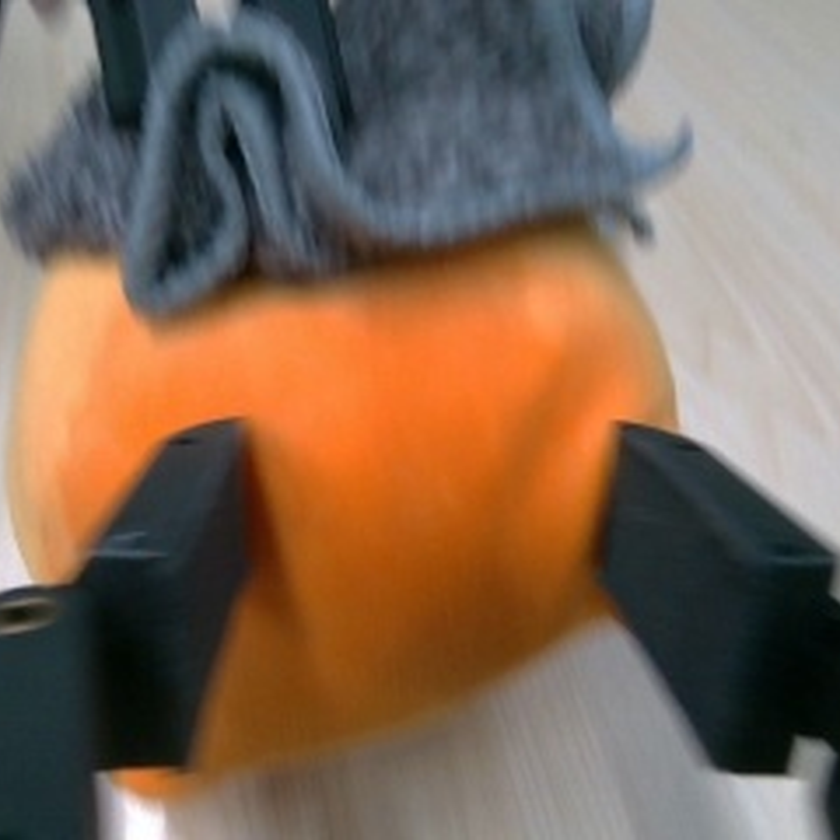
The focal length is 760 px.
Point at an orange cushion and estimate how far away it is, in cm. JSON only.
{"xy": [428, 379], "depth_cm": 9.2}
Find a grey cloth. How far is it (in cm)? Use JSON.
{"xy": [481, 148], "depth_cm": 9.8}
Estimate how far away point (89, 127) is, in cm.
12.2
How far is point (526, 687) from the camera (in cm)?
17.1
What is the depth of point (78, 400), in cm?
9.6
